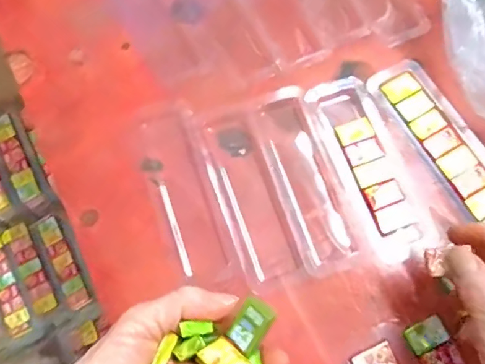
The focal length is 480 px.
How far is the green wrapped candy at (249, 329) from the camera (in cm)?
24.5
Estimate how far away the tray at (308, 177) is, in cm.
34.1
